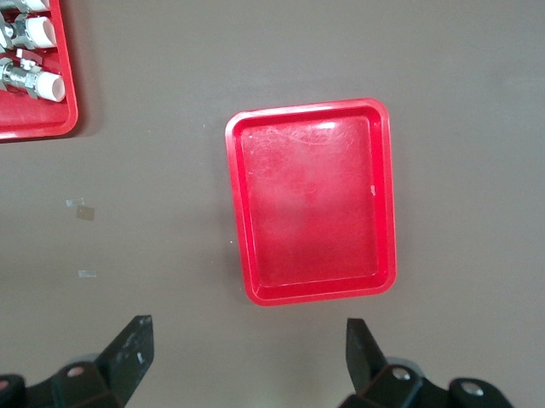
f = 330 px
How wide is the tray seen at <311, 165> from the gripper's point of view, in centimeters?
about 25.9 cm
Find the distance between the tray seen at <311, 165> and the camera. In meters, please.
about 0.560 m
